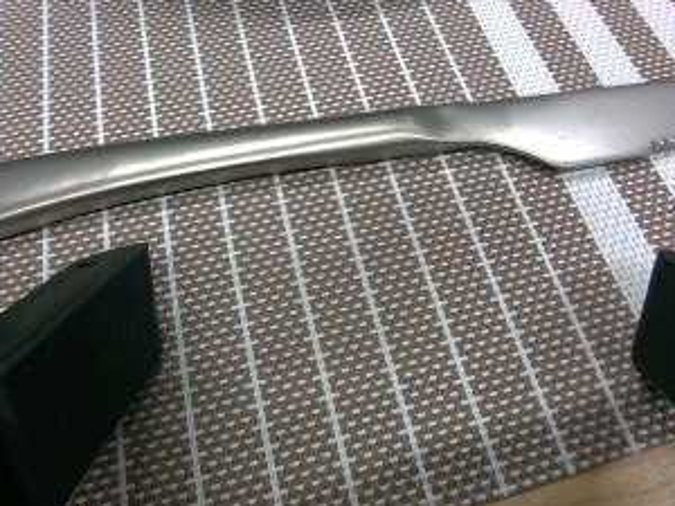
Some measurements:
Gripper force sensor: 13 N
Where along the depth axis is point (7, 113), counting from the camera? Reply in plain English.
In camera coordinates, point (7, 113) has a depth of 12.2 centimeters.
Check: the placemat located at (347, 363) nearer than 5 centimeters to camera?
no
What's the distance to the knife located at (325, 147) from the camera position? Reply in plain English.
The camera is separated from the knife located at (325, 147) by 11.0 centimeters.
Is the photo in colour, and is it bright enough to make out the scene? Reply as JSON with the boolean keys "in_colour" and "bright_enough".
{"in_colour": true, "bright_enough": true}
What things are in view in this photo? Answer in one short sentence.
A metal knife lies on a striped woven mat, with two dark gripper fingers at the sides and a bit of light wood-coloured surface in the bottom right corner.
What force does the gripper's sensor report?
13 N
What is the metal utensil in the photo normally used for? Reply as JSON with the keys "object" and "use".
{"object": "knife", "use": "cutting or spreading food"}
